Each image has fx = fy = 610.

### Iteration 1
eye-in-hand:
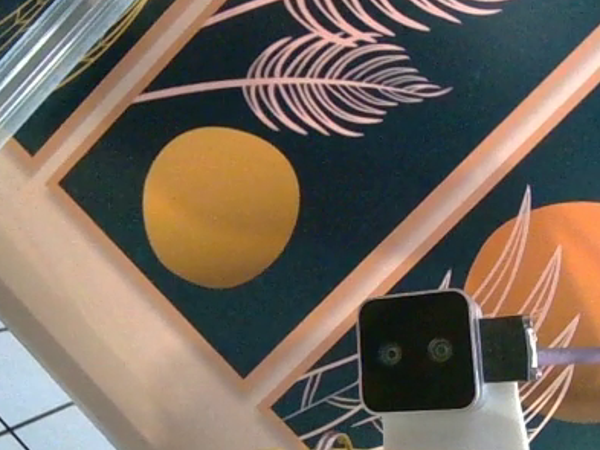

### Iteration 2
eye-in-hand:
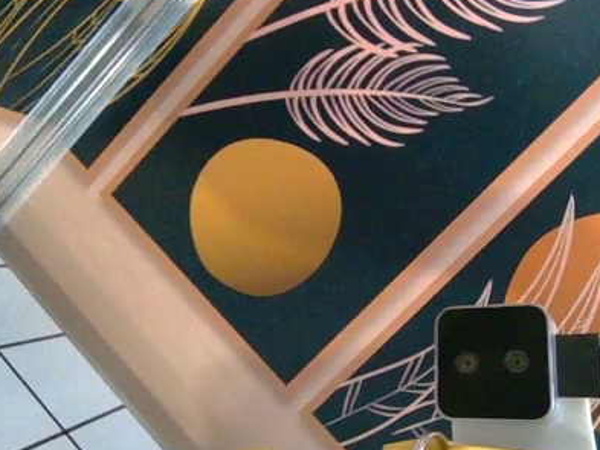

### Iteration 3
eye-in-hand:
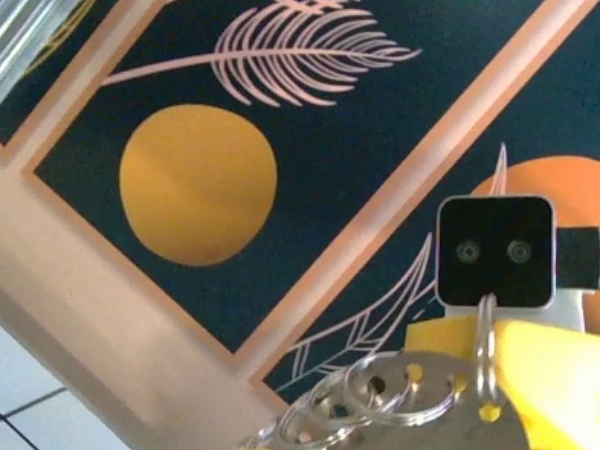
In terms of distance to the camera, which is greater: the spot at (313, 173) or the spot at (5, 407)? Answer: The spot at (313, 173).
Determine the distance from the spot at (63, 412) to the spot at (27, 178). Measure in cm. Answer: Approximately 28.0 cm.
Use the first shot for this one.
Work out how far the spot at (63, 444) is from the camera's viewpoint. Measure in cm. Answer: Approximately 54.4 cm.
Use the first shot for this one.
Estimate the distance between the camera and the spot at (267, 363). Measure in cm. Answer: Approximately 65.9 cm.
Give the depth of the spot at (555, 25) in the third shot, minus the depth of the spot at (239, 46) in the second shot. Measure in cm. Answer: -9.8 cm.
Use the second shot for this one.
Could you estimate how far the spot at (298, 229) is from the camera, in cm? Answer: Approximately 67.7 cm.
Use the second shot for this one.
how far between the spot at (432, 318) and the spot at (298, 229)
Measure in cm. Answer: Approximately 17.7 cm.
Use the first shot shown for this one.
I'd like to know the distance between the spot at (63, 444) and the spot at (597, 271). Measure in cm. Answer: Approximately 53.9 cm.
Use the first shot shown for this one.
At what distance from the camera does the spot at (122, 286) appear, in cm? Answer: Approximately 69.5 cm.
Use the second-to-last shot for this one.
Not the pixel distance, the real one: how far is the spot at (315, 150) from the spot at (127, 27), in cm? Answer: Approximately 25.7 cm.
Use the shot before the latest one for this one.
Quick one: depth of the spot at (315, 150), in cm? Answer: Approximately 67.5 cm.
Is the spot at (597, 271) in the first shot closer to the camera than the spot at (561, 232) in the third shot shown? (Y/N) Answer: N.
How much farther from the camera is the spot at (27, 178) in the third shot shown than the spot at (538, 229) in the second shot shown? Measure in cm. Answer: 11.0 cm.
